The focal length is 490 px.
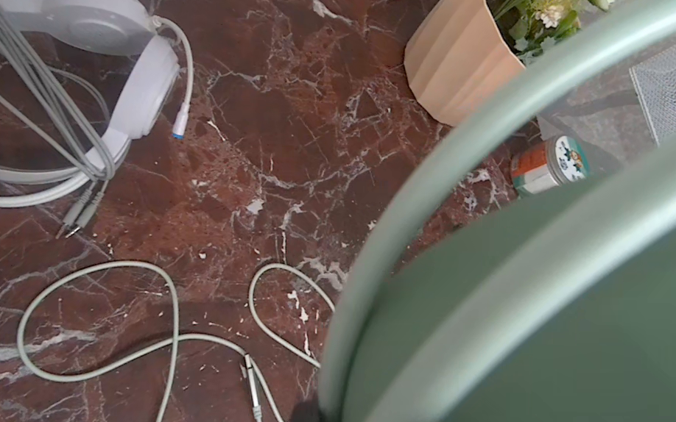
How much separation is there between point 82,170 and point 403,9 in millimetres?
543

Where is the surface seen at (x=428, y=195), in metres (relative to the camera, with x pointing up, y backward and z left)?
(0.003, -0.081, -0.015)

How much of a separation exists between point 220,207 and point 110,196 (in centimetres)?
10.9

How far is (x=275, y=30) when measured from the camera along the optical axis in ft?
2.041

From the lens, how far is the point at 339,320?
0.092m

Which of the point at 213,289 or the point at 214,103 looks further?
the point at 214,103

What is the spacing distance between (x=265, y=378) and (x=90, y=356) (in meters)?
0.165

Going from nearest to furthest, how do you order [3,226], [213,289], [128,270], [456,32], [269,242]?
1. [3,226]
2. [128,270]
3. [213,289]
4. [269,242]
5. [456,32]

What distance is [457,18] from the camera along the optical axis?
60.9cm

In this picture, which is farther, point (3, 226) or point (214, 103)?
point (214, 103)

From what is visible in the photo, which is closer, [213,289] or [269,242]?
[213,289]

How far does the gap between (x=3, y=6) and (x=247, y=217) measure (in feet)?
0.950

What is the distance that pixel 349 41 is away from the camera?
687mm

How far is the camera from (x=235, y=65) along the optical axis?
58.2cm

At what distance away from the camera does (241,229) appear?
0.540 m

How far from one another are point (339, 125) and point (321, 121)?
0.088 feet

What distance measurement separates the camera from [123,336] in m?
0.460

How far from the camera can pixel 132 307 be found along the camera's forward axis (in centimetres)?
46.9

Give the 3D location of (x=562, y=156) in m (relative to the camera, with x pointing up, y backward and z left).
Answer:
(0.081, -0.740, -0.338)

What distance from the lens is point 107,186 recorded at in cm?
47.8

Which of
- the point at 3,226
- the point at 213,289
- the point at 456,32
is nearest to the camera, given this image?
the point at 3,226

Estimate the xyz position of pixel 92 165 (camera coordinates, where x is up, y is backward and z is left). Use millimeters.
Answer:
(39, -426, 212)

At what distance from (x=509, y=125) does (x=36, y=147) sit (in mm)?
487
